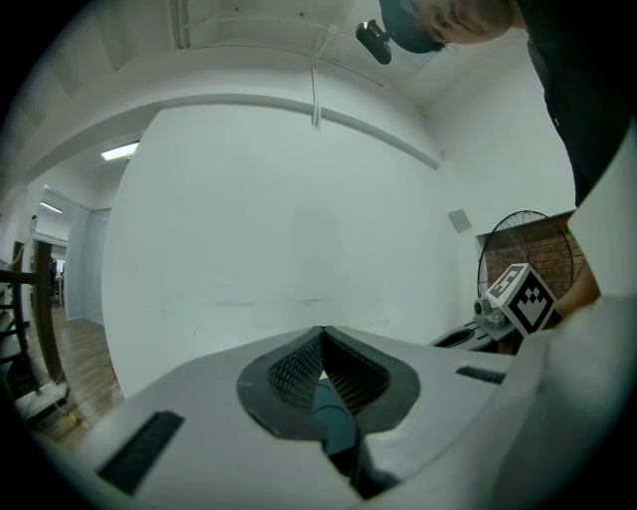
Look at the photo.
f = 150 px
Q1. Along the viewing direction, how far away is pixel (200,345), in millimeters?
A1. 436

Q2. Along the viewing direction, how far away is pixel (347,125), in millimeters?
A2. 842

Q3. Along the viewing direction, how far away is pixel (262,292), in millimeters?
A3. 550

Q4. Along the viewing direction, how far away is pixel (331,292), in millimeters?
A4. 639

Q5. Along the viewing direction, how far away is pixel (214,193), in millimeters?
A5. 537

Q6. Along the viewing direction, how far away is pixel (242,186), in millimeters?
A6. 580

